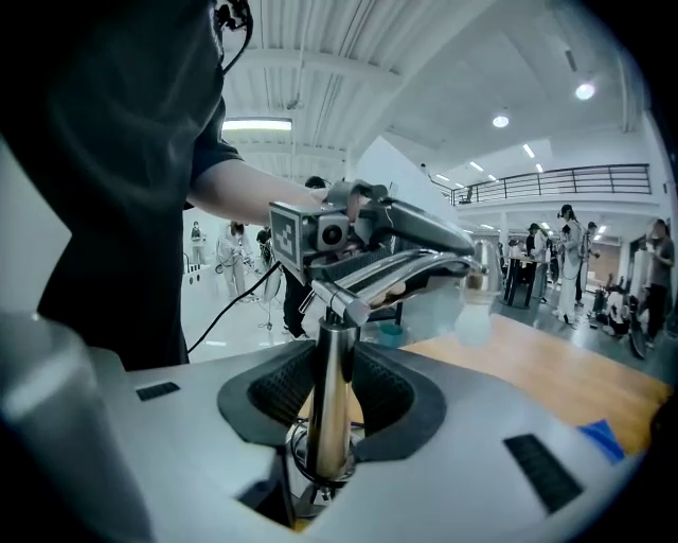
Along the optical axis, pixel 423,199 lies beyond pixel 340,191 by 3.587 metres.
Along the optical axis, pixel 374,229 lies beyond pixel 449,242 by 0.039 metres.
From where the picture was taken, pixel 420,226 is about 0.126 metres away.
